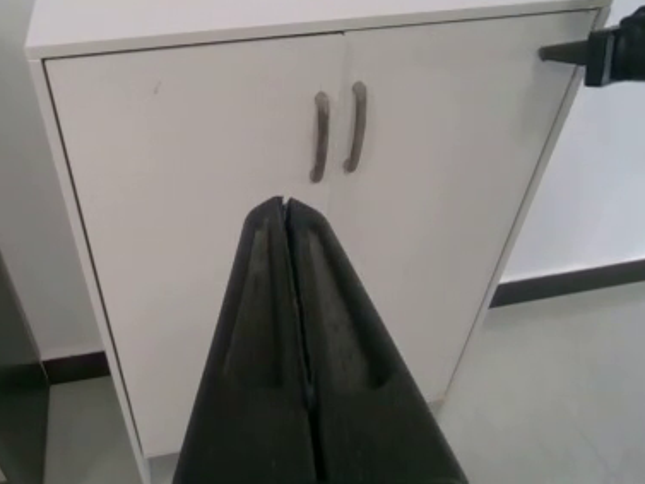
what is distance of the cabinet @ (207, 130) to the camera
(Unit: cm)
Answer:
49.7 cm
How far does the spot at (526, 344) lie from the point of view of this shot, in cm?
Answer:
124.5 cm
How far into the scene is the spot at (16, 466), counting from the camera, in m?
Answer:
0.792 m
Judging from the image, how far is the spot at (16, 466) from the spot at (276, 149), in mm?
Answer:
647 mm
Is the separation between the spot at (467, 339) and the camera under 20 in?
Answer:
No
